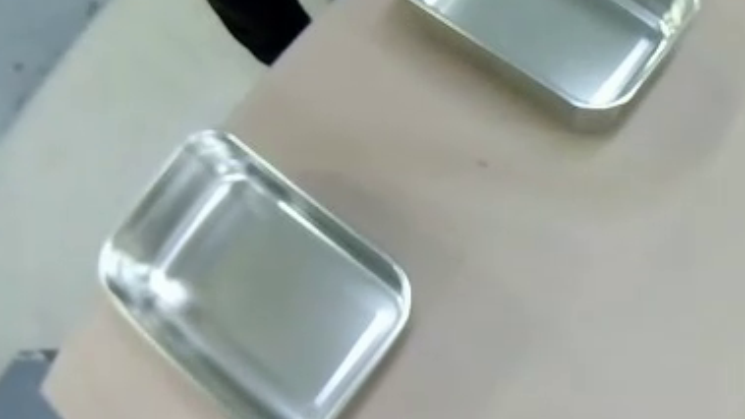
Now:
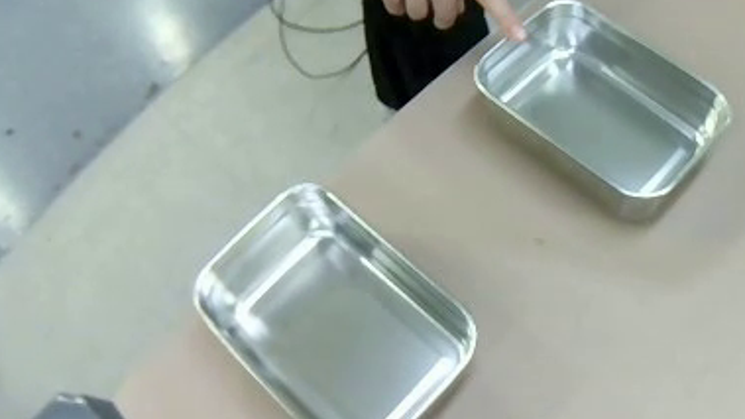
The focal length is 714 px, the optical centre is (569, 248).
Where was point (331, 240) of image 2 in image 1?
[244, 184]
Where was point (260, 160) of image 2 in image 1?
[206, 67]
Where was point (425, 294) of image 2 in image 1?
[352, 241]
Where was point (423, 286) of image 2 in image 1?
[348, 234]
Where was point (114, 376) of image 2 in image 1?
[81, 313]
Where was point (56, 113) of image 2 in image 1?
out of view
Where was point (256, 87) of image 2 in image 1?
out of view
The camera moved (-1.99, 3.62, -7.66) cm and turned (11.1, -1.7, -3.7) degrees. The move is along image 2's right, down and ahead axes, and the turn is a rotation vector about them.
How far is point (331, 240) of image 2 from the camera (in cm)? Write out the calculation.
In image 1: (244, 184)
Lens distortion: too large to triangulate
Depth by eye ~ 52.2 cm
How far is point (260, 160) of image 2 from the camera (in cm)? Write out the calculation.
In image 1: (206, 67)
Lens distortion: too large to triangulate
Depth by eye ~ 160.9 cm
